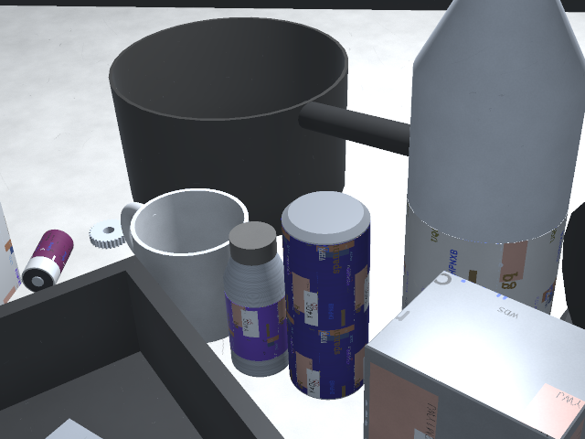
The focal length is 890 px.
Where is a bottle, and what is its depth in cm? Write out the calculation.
Position in the image: (256, 301)
Edges: (226, 300), (284, 297)
Size in pixels = sqrt((284 - 226)^2 + (300 - 297)^2) = 58 px
Real size: about 3.8 cm
Depth = focal length * real size / size in pixels = 890 * 3.8 / 58 = 58.3 cm
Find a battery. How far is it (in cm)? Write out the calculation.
Position in the image: (47, 261)
Edges: (33, 254), (62, 268)
Size in pixels = sqrt((62 - 33)^2 + (268 - 254)^2) = 32 px
Real size: about 2.5 cm
Depth = focal length * real size / size in pixels = 890 * 2.5 / 32 = 69.5 cm
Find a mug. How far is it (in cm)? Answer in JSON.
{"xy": [187, 233], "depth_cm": 67.3}
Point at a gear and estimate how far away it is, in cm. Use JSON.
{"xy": [107, 234], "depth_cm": 73.3}
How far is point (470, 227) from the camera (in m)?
0.456
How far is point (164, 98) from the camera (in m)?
0.835
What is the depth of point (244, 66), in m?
0.849
